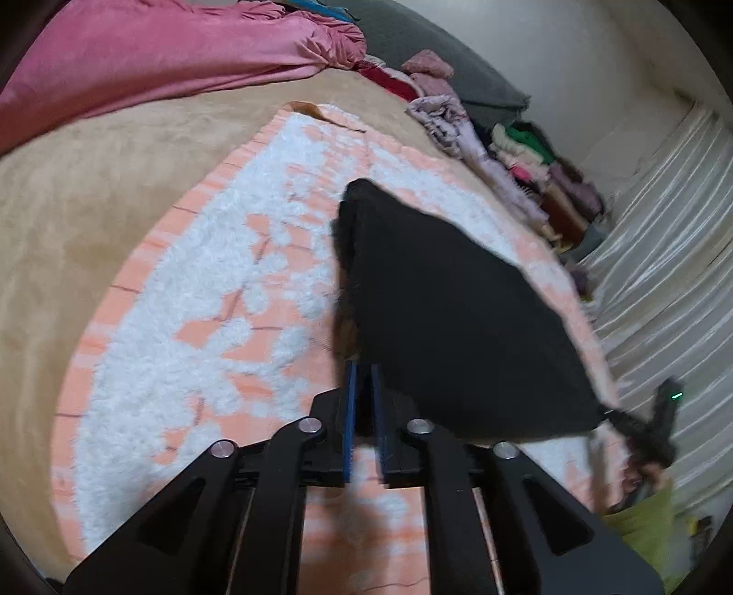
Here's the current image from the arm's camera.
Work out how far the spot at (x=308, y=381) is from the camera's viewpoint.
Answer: Approx. 14.8 cm.
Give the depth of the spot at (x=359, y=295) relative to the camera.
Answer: Approx. 17.6 cm.
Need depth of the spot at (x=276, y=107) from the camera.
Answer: Approx. 36.2 cm.
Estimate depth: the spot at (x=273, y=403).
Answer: Approx. 13.0 cm.
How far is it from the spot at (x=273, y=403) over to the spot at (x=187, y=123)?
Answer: Approx. 31.0 cm.
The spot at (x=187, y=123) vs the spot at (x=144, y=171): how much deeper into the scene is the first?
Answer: Approx. 6.2 cm.
